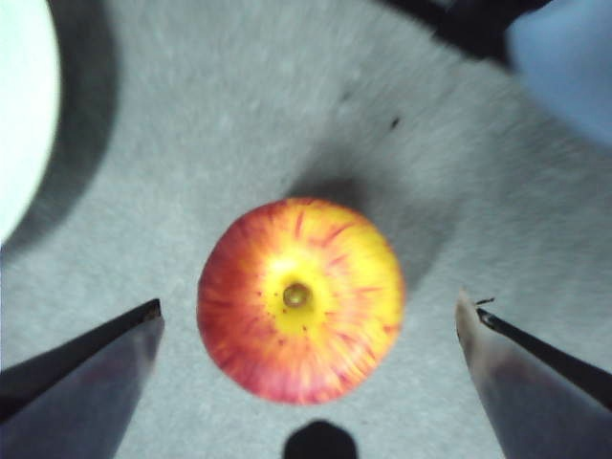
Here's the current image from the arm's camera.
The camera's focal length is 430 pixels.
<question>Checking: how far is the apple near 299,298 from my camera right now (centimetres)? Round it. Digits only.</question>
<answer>13</answer>
